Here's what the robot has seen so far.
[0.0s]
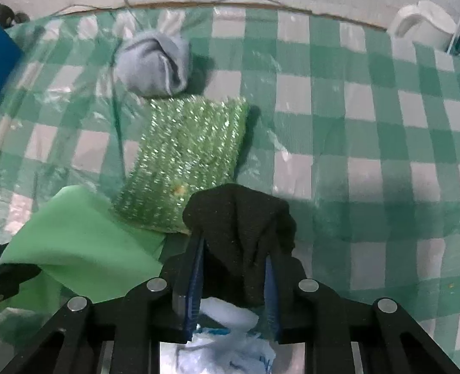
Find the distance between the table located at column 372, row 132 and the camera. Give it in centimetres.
19.2
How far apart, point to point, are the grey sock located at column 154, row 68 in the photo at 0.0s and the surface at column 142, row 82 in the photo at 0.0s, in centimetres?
1.5
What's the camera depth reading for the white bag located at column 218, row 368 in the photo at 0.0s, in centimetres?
11.2
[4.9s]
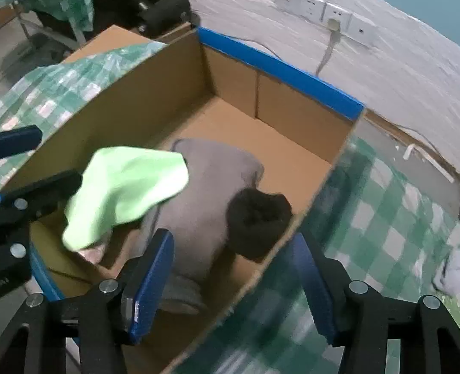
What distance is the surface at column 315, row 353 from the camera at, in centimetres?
22.2
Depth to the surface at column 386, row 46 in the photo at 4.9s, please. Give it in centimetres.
58.4
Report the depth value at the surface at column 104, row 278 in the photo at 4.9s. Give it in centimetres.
26.1
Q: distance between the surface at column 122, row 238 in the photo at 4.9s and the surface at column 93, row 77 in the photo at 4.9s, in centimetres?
30.8
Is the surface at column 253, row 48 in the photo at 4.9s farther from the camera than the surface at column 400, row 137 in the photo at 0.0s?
Yes
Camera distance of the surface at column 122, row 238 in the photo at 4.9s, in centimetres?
28.1
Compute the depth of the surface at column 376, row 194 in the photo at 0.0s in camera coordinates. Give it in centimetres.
18.1
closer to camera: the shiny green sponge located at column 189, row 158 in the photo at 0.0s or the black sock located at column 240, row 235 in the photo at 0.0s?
black sock
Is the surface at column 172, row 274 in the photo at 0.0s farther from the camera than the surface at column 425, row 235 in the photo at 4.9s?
No
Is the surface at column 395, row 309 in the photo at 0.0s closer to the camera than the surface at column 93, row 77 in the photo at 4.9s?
Yes
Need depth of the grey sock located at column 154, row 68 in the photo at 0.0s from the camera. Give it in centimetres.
16.9
